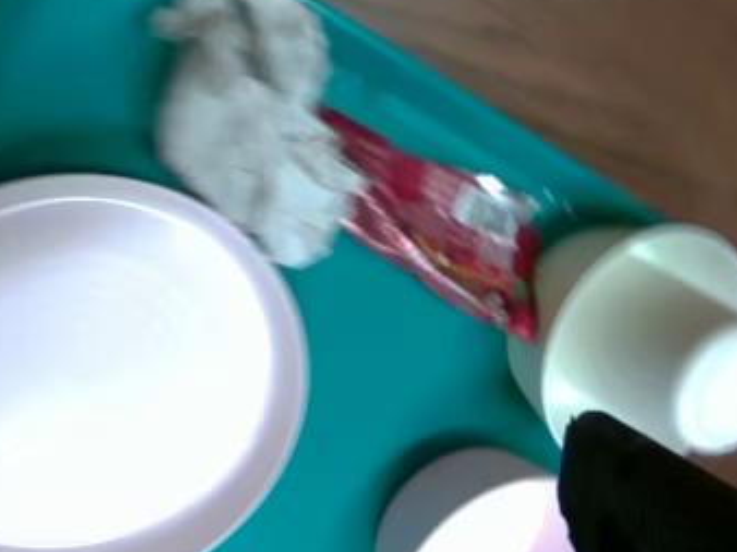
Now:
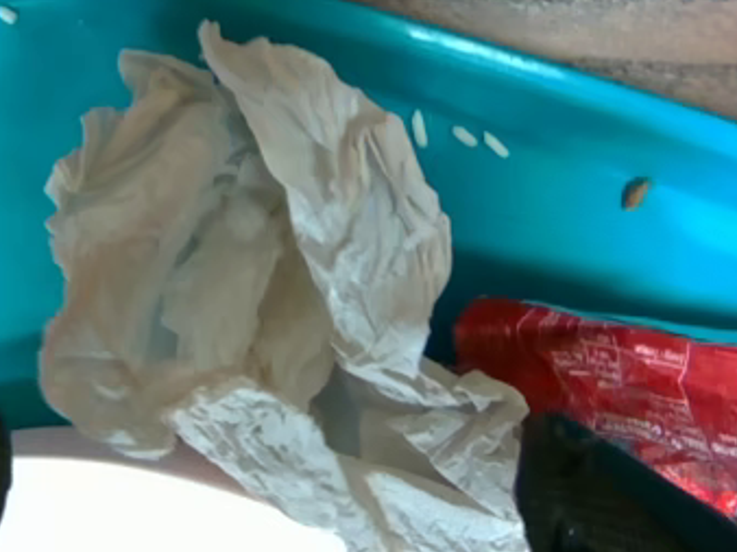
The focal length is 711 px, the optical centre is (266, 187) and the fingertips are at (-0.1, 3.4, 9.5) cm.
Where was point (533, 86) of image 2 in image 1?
[350, 31]
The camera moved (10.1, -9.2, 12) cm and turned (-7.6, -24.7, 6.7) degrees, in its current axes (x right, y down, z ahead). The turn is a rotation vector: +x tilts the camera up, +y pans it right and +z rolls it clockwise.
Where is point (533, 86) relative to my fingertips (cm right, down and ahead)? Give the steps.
Same point in image 1: (350, 31)
Lens distortion: small
Without the rotation = (350, 31) rotated by (7.6, 24.7, -6.7) degrees = (682, -138)
Shift in y = -138 - 86 = -224 px
Pixels from centre = -138 - 187 = -325 px
Depth = (focal length × move down - pixels from centre × move ahead) / shift = (711 × (-9.2) - (-325) × 12) / (-224) = (-6541.2 - (-3900)) / (-224) = -2641.2 / (-224) = 11.8 cm
Right of the camera = (x - centre x) × depth / focal length = (533 - 266) × 11.8 / 711 = 4.4 cm
Down from the camera = (y - centre y) × depth / focal length = (86 - 187) × 11.8 / 711 = -1.7 cm
From the fingertips = (right, down, depth) - fingertips = (4.4, -1.7, 11.8) - (-0.1, 3.4, 9.5) = (4.5, -5.1, 2.3) cm
Between the fingers? no
